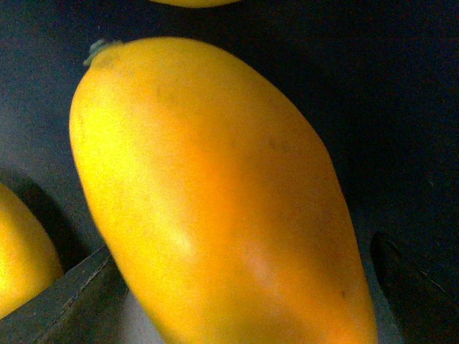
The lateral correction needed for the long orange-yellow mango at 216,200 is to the left.
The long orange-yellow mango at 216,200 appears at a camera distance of 6 cm.
